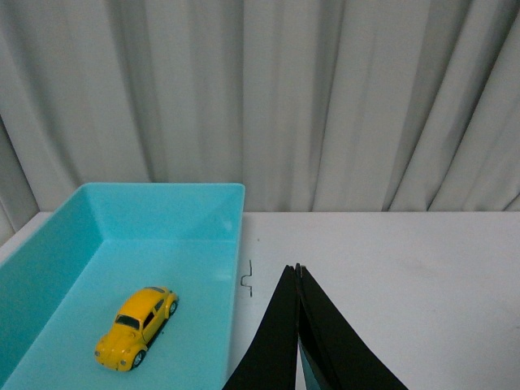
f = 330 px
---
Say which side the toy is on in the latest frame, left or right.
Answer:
left
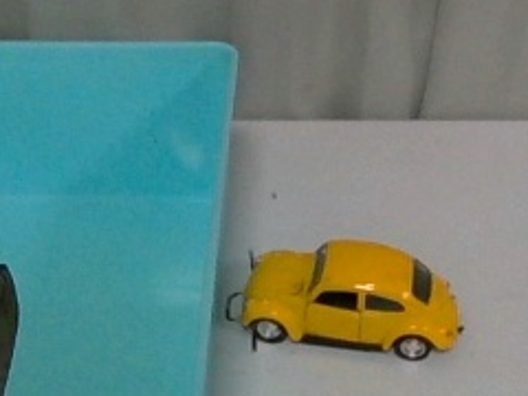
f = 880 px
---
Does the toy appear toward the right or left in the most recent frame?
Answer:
right
